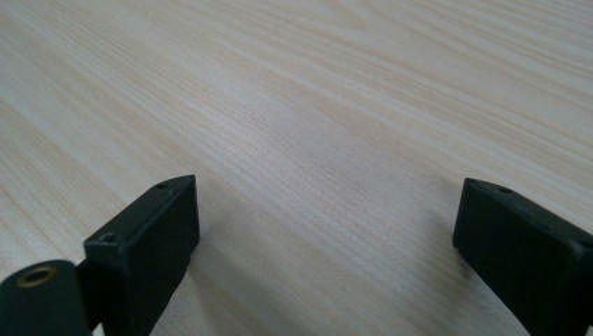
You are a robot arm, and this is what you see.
The offset in depth of the surface at <168, 20> relative to the surface at <202, 147> is 3.6 cm.
The z-distance from the camera to the surface at <451, 105> is 12.8 cm.
The surface at <133, 107> appears at a camera distance of 12.9 cm.
The distance separating the surface at <133, 107> and the surface at <88, 156> is roughly 2.7 cm.
As for the surface at <209, 24> and the surface at <88, 156>, the farther away is the surface at <209, 24>.
The surface at <245, 107> lies at roughly 12.8 cm from the camera.
